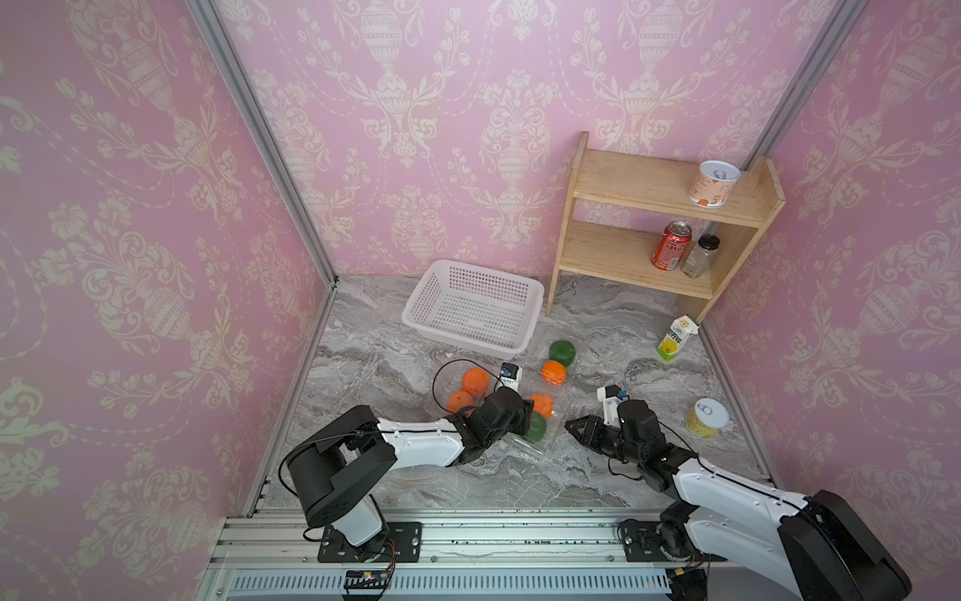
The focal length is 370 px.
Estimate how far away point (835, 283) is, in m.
0.747
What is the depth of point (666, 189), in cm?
80.0
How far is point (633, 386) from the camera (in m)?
0.983
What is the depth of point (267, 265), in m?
0.930
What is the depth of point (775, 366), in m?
0.893
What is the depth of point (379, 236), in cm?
114.6
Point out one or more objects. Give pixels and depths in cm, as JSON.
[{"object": "white plastic basket", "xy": [463, 304], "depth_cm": 114.7}, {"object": "white orange paper cup", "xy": [710, 189], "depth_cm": 72.6}, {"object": "aluminium rail frame", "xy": [548, 551], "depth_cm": 74.8}, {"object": "wooden two-tier shelf", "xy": [739, 200], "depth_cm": 77.6}, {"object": "glass jar black lid", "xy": [695, 265], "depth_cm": 90.1}, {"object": "lemon drink carton", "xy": [684, 326], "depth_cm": 93.5}]
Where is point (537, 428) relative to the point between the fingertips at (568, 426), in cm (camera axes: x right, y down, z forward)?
-7.4, -0.2, -2.4
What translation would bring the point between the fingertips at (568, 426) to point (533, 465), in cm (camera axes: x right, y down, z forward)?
-8.4, 8.3, -1.6
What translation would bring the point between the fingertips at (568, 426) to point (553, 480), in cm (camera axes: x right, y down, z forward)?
-4.1, 11.0, -3.7
